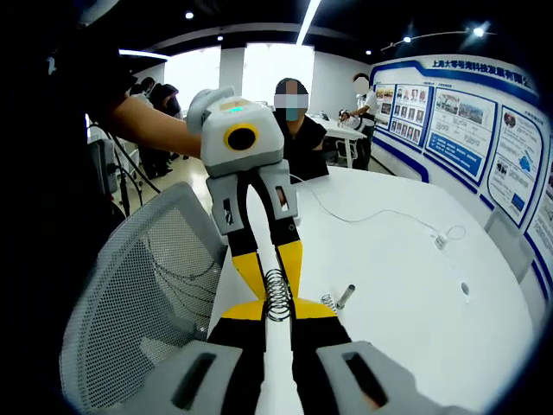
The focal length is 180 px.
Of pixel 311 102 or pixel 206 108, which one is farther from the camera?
pixel 311 102

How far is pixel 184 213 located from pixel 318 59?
15.705 ft

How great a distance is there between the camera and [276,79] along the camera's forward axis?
3466mm

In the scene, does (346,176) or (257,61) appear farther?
(257,61)

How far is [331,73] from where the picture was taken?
330.9 cm

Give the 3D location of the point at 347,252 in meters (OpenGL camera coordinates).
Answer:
(0.149, -0.083, -0.376)

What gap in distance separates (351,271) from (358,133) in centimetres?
219.2

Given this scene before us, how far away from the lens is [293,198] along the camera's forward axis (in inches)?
6.53

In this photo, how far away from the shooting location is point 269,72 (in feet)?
11.034

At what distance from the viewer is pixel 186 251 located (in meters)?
0.292

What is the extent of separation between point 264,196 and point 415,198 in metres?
0.761

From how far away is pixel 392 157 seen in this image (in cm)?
298.8

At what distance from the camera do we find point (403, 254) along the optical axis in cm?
37.0

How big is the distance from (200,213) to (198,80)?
4.899 meters

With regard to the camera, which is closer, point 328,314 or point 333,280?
point 328,314

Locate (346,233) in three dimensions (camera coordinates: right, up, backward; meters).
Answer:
(0.165, -0.049, -0.428)

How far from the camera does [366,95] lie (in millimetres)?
2003

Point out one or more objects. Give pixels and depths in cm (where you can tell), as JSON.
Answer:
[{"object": "pin", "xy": [346, 296], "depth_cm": 24.8}, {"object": "grey mesh chair", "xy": [148, 295]}]
